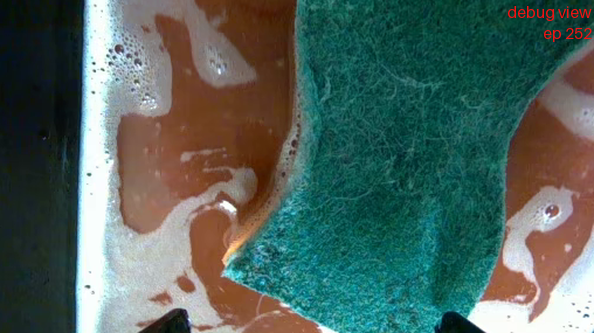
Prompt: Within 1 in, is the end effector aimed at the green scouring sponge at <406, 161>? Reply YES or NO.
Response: NO.

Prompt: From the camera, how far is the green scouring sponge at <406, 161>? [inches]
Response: 4

